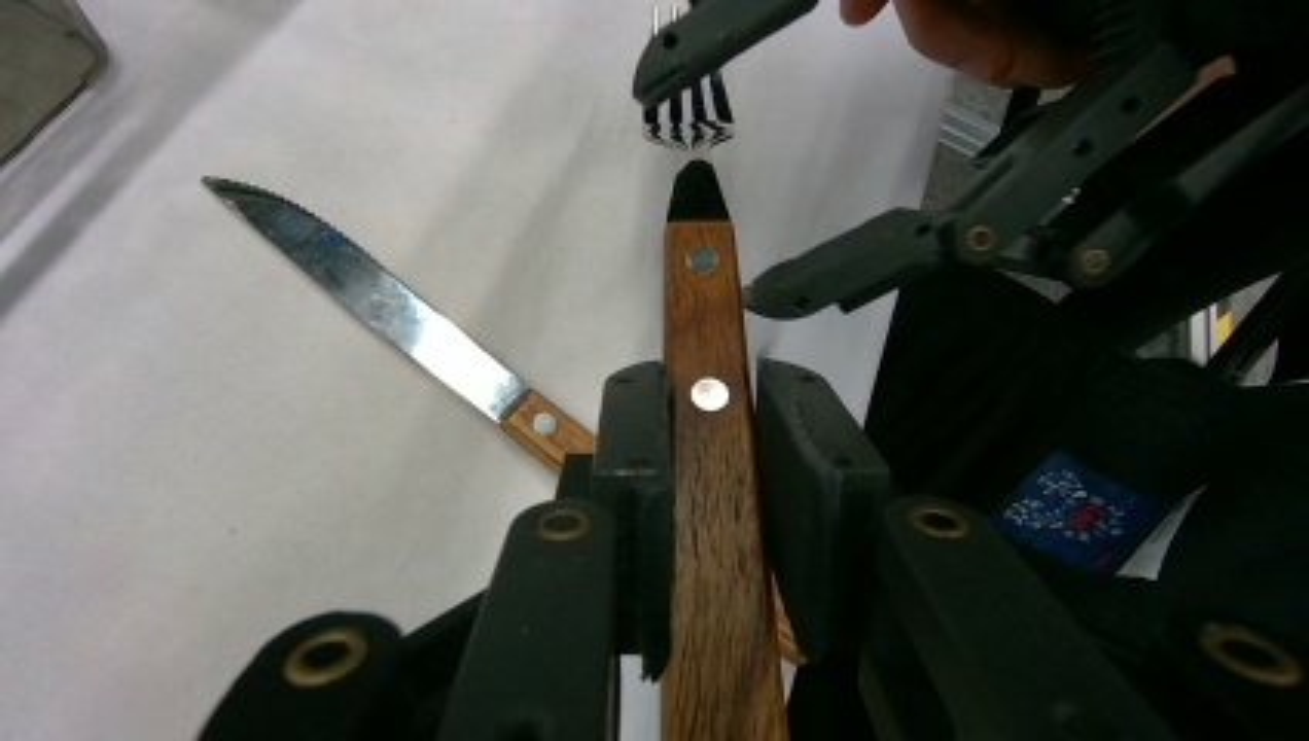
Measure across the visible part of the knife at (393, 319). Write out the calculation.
Actual span ≈ 1.4 cm
Opposite edges: (380, 336), (413, 295)
Span in the image = √((413 - 380)² + (336 - 295)²) = 53 px
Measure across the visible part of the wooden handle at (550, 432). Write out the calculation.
Actual span ≈ 1.3 cm
Opposite edges: (535, 452), (566, 414)
Span in the image = √((566 - 535)² + (452 - 414)²) = 49 px
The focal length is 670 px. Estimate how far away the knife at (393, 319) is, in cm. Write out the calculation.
Depth = focal length × actual span / span in the image = 670 × 1.4 / 53 = 17.7 cm
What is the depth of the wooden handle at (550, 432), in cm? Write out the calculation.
Depth = focal length × actual span / span in the image = 670 × 1.3 / 49 = 17.8 cm
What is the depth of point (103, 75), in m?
0.186
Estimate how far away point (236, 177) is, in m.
0.185
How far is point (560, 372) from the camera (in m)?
0.187
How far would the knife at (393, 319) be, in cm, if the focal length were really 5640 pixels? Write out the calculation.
Depth = focal length × actual span / span in the image = 5640 × 1.4 / 53 = 149.0 cm
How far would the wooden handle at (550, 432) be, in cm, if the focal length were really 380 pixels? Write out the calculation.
Depth = focal length × actual span / span in the image = 380 × 1.3 / 49 = 10.1 cm
